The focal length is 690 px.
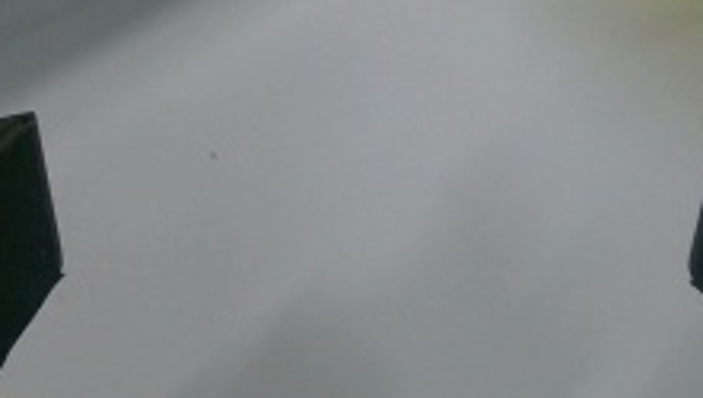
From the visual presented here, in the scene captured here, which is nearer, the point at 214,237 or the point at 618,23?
the point at 214,237

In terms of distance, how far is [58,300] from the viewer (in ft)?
0.481

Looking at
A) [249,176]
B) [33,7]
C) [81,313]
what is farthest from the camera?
[33,7]

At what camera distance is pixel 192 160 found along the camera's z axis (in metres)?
0.167

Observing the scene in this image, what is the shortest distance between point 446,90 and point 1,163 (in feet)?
0.410

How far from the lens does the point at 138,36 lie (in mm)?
186

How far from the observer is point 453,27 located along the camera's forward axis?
19.5 cm

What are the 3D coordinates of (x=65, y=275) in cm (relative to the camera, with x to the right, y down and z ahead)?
(-6.3, 1.7, 15.0)

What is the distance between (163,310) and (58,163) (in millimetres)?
48

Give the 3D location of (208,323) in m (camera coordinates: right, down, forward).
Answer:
(-0.030, 0.026, 0.146)

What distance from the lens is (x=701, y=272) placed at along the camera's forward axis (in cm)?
9.7

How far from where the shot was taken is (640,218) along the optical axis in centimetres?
16.7

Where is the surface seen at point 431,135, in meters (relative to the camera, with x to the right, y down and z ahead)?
(0.020, -0.016, 0.175)

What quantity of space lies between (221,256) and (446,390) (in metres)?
0.056

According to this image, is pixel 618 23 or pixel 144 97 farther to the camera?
pixel 618 23

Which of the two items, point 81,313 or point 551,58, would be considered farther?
point 551,58

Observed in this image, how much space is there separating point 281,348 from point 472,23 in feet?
0.353

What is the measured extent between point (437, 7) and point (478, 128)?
0.043m

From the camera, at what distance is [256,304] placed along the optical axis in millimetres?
149

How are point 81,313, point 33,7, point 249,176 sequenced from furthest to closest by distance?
point 33,7 > point 249,176 > point 81,313

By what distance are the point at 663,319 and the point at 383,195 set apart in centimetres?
6.7

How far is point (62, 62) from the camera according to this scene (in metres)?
0.180

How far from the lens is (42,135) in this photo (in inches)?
6.63
